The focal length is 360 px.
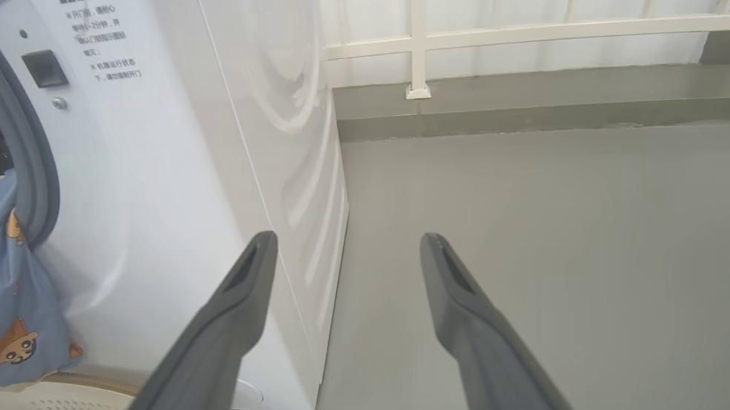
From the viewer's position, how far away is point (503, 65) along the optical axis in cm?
117.2

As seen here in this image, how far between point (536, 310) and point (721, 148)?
2.365 ft

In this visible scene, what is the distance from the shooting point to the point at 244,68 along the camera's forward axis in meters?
0.28

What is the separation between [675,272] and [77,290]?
33.40 inches

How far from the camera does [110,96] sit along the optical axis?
20.0 cm

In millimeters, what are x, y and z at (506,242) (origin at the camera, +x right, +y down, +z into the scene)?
(272, 72, 710)

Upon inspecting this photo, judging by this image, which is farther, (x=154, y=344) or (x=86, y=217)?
(x=154, y=344)

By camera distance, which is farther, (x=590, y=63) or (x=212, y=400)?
(x=590, y=63)

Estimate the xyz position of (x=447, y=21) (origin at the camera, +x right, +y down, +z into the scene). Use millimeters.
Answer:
(235, -523, 1052)

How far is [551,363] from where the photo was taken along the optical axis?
0.51 m

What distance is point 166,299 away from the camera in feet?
1.03

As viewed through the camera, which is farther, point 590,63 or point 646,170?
point 590,63

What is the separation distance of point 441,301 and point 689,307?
67.7 cm

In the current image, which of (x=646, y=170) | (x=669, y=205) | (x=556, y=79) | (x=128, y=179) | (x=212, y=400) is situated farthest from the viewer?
(x=556, y=79)

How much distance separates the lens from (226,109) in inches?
9.78

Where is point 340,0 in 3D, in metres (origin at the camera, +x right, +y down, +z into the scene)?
(-0.069, -0.581, 1.029)

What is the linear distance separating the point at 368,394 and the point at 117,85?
47.2 centimetres

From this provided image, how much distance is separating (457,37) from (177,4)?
998 mm

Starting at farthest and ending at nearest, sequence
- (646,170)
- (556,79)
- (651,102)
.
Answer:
(556,79) > (651,102) > (646,170)

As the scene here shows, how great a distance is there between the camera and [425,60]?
1.18m

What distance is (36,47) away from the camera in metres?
0.20

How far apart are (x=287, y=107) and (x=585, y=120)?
92.2 centimetres

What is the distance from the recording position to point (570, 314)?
57.0 cm
